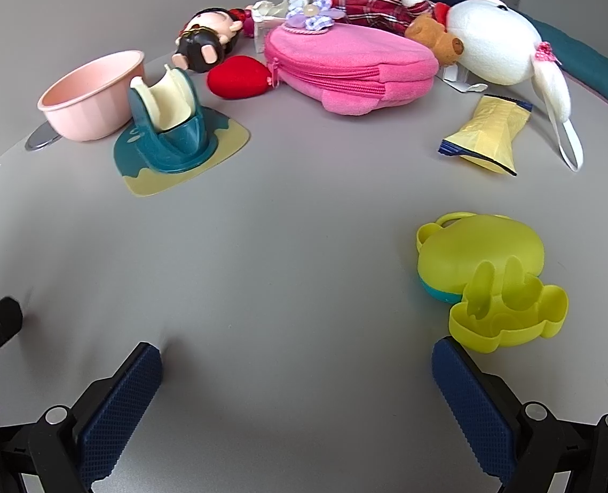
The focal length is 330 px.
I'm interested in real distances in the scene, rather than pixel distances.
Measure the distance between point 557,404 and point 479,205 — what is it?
0.110 metres

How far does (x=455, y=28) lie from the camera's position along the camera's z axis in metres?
0.191

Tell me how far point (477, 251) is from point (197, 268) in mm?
117

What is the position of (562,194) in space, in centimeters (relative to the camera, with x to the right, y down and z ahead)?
(17.7, -3.6, 17.1)

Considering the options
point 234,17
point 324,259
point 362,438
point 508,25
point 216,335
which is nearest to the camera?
point 362,438

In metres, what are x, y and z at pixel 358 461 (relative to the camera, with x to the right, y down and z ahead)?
(0.018, 0.071, 0.091)

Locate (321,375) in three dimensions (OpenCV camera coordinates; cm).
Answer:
(0.6, 4.6, 11.0)

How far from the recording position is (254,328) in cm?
12.1

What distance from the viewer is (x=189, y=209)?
0.518ft

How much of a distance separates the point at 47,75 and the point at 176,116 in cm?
19.4

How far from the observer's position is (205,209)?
15.8 cm

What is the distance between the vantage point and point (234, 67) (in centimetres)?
21.6

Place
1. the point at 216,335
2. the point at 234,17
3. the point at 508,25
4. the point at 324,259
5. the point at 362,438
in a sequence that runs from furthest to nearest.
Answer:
the point at 234,17 > the point at 508,25 > the point at 324,259 > the point at 216,335 > the point at 362,438

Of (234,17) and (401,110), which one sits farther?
(234,17)

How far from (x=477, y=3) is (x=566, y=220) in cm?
17.6

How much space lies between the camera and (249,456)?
9.2 centimetres

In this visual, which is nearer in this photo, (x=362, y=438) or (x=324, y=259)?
(x=362, y=438)

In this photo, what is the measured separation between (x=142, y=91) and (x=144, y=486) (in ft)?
0.635

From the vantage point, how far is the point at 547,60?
0.162m

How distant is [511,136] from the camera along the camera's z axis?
186 millimetres

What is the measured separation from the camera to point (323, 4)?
19.9 cm

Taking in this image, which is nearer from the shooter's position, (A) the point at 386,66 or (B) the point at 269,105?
(A) the point at 386,66

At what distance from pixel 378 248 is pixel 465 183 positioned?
0.075 metres
